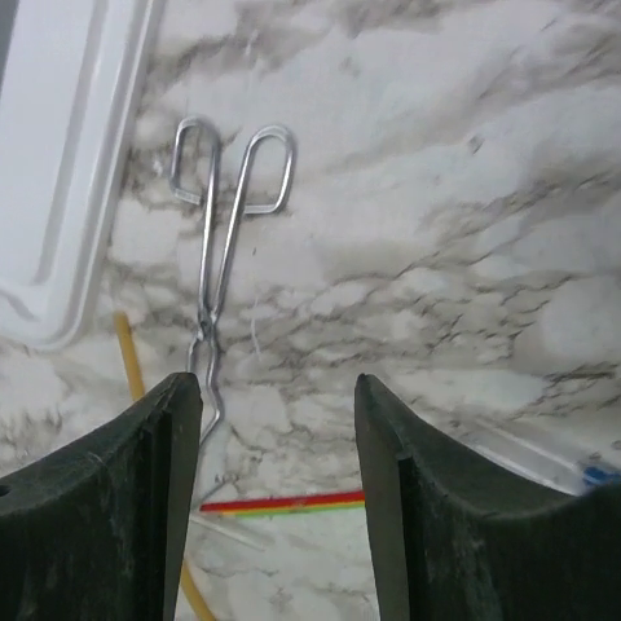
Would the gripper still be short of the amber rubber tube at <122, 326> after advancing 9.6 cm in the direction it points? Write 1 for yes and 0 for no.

1

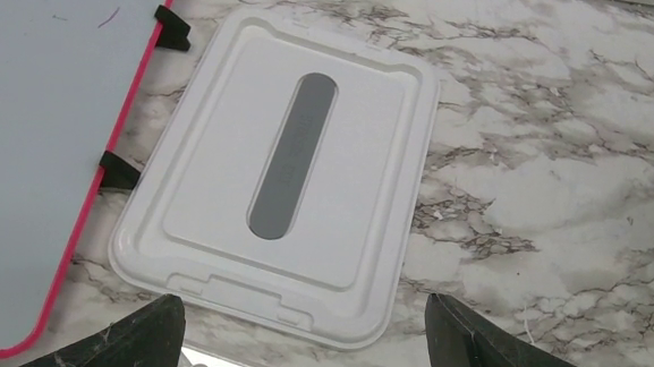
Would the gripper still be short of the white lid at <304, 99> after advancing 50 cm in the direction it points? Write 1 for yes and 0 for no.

0

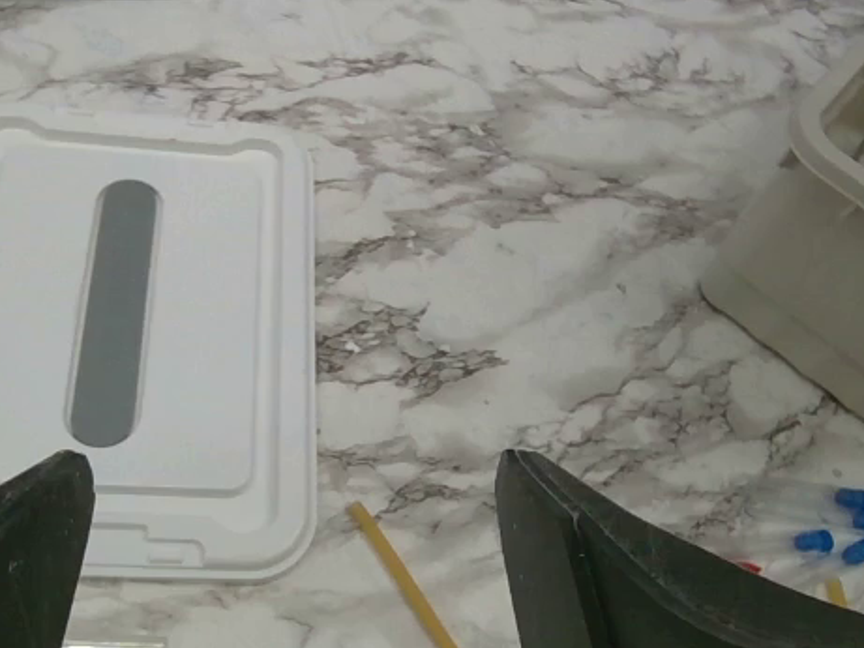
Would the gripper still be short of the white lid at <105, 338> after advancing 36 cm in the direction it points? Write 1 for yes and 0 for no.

0

